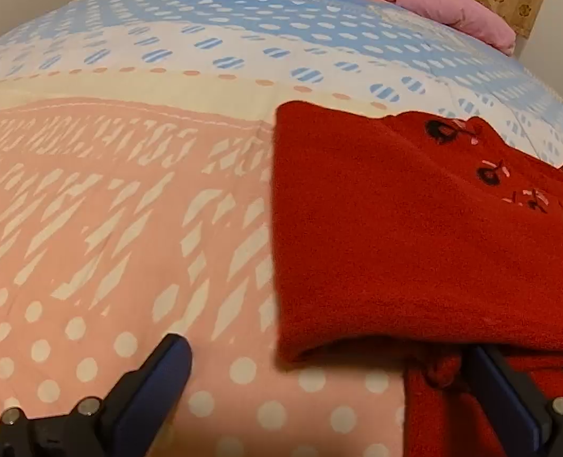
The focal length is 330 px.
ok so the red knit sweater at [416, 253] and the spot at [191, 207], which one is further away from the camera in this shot The spot at [191, 207]
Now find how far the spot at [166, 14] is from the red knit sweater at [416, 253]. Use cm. Approx. 52 cm
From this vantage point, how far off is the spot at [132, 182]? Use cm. Approx. 16 cm
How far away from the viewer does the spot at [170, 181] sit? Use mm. Approx. 160 mm
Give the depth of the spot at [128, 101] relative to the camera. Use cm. Approx. 21 cm
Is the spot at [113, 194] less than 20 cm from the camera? Yep
